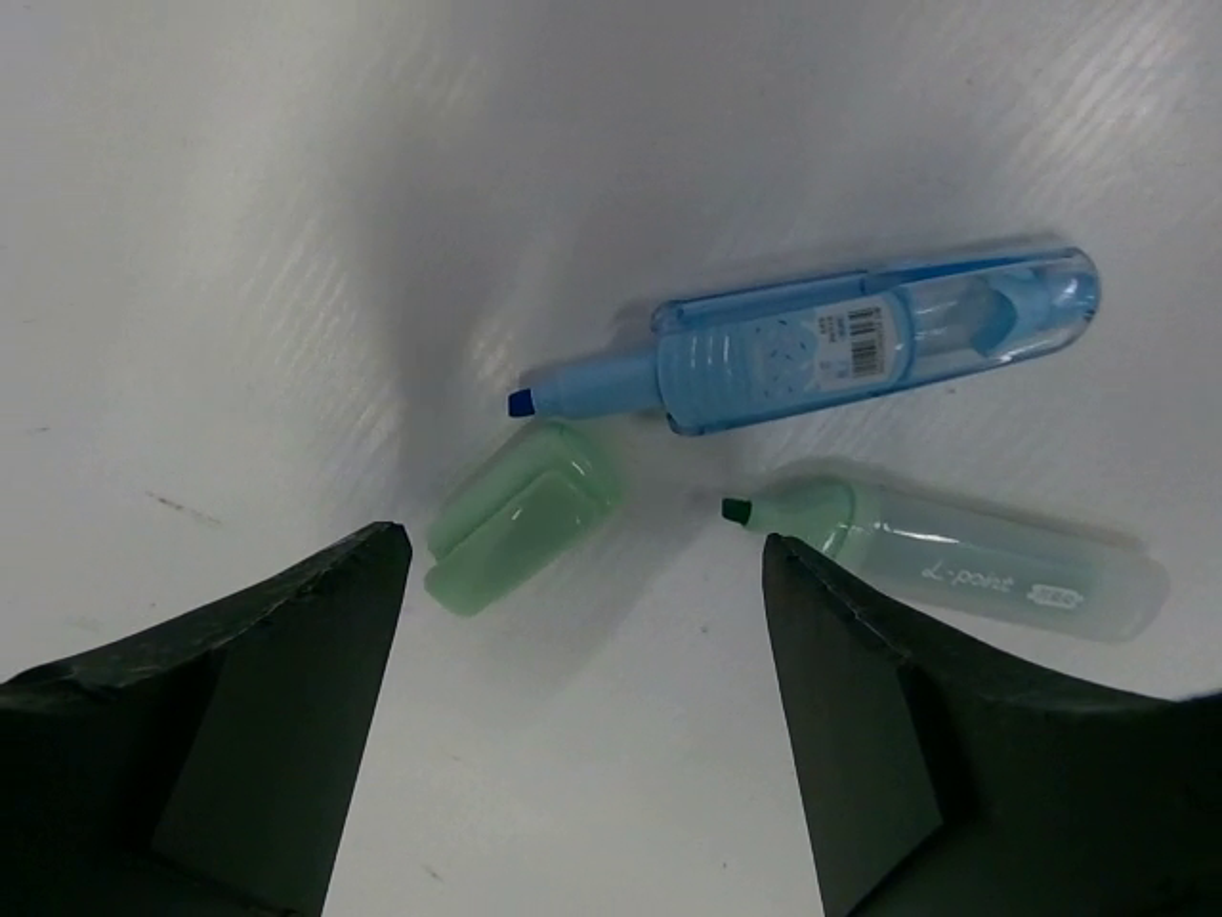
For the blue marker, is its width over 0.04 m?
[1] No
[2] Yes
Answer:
1
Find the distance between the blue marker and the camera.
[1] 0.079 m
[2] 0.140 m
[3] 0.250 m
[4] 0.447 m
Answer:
2
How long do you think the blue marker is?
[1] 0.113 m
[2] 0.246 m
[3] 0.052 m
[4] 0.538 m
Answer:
1
